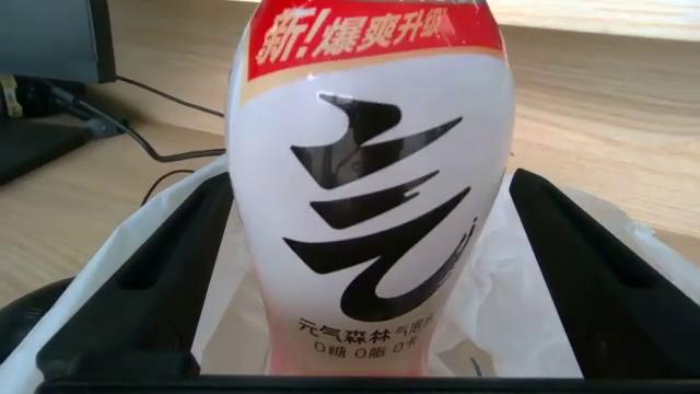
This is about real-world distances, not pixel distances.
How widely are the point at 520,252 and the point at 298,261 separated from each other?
6.17 inches

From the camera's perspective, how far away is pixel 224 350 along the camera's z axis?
0.582 ft

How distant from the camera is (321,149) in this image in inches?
2.44

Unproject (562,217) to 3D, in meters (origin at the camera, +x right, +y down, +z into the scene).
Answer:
(0.057, 0.005, 0.095)

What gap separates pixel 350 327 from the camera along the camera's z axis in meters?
0.082

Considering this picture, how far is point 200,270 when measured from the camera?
9.2 cm

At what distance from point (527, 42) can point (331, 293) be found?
0.946 feet

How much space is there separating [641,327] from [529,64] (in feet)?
0.899

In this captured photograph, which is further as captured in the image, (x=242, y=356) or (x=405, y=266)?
(x=242, y=356)

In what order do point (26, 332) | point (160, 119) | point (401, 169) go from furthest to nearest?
1. point (160, 119)
2. point (26, 332)
3. point (401, 169)

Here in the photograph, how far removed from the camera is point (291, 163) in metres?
0.064

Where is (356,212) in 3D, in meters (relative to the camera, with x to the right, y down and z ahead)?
(0.001, 0.003, 0.066)

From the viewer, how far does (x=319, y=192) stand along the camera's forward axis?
2.55 inches

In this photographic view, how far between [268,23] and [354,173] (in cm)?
3.1

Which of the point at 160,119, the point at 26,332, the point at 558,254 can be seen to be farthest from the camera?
the point at 160,119

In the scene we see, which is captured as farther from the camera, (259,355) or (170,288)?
(259,355)

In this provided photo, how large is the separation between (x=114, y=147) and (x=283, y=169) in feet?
1.349

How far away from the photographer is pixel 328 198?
0.213 feet

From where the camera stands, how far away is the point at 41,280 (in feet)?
0.759

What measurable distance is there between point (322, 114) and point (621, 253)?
0.075 meters

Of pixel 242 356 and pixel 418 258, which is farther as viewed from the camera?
pixel 242 356

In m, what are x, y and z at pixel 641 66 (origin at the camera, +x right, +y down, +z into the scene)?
(0.218, -0.099, 0.266)

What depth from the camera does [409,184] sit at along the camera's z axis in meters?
0.064
